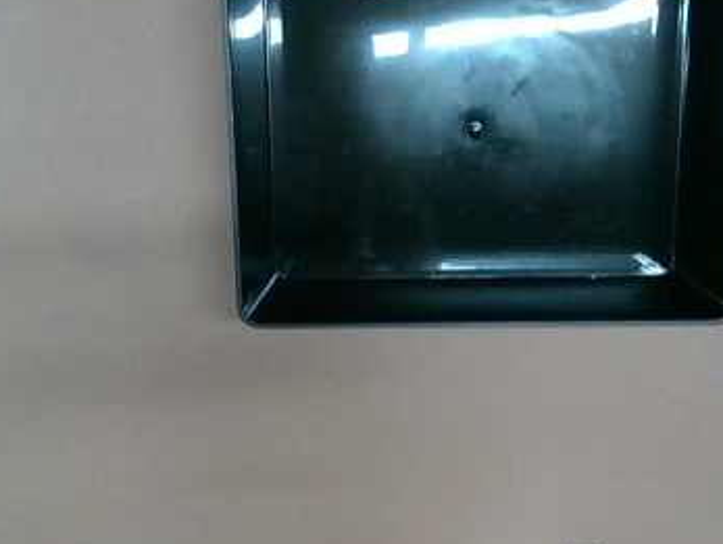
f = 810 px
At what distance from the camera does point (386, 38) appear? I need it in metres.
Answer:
Roughly 0.582 meters
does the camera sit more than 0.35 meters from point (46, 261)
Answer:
Yes
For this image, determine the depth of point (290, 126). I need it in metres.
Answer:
Roughly 0.598 meters
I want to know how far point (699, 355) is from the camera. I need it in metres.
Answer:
Roughly 0.617 meters
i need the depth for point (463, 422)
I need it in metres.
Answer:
Roughly 0.638 meters
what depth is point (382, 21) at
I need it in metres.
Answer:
Roughly 0.580 meters
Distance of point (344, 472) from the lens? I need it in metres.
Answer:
Roughly 0.651 meters
